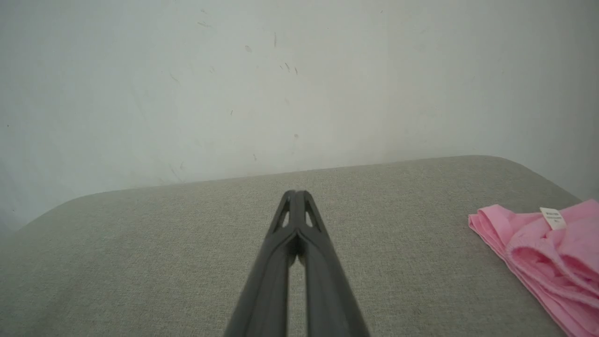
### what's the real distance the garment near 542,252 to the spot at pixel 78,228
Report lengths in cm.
64.3 centimeters.

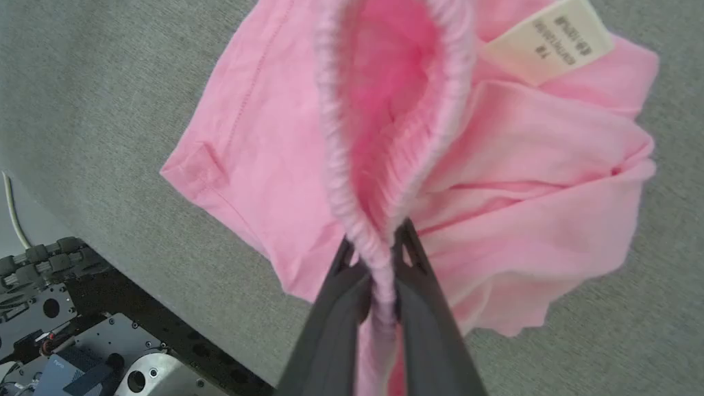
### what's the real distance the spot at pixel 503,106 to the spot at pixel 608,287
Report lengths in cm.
10.9 centimeters.

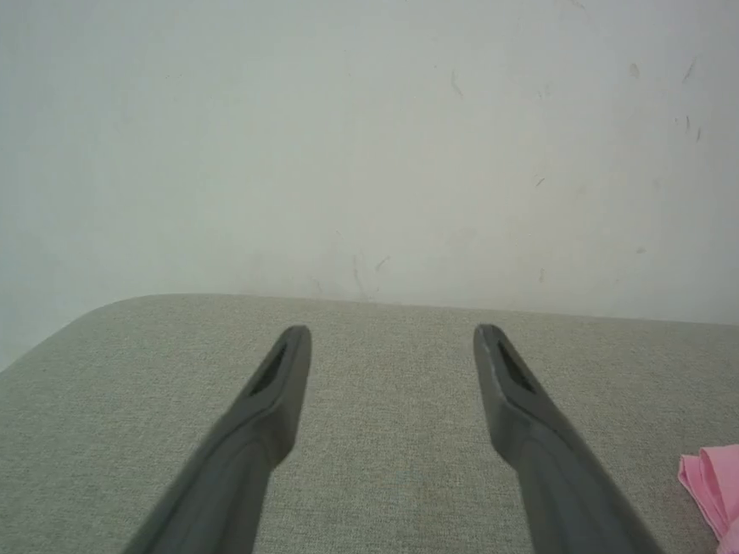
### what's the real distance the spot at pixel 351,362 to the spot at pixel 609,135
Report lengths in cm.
40.7 centimeters.

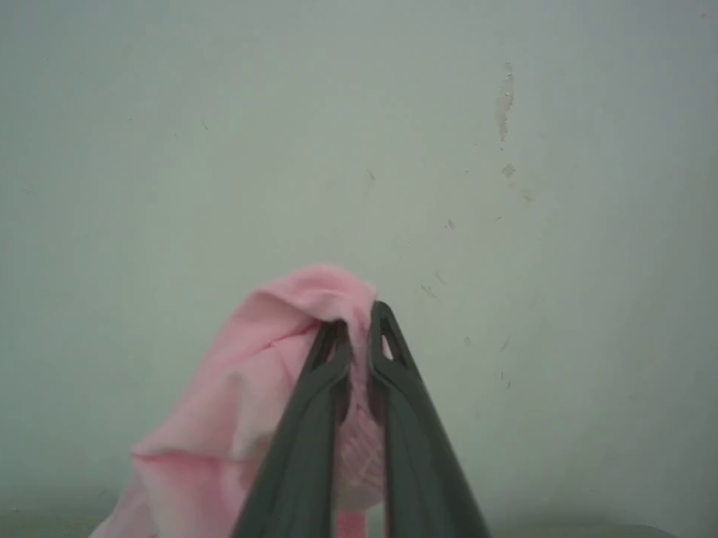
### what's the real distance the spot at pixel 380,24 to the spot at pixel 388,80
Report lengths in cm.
5.9 centimeters.

